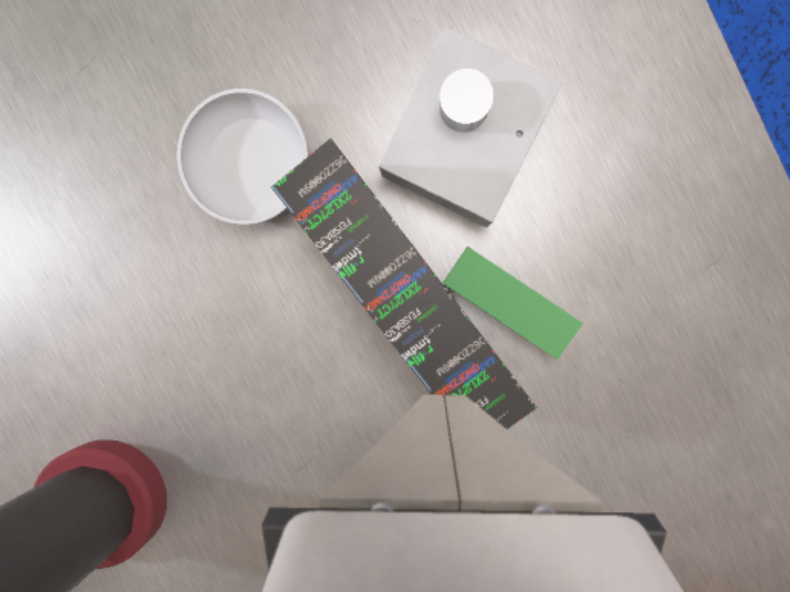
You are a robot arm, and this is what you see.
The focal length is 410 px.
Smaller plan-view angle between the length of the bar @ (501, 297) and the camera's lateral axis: 34 deg
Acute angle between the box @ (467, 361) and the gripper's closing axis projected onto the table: 52 deg
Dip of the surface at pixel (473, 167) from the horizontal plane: 0 deg
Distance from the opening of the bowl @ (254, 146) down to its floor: 1.7 centimetres
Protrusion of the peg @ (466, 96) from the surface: 1.5 centimetres
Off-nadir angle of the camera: 4 deg
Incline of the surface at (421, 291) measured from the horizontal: 0 deg
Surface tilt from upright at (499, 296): 90 deg
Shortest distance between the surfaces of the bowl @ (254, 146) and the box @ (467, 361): 0.5 centimetres
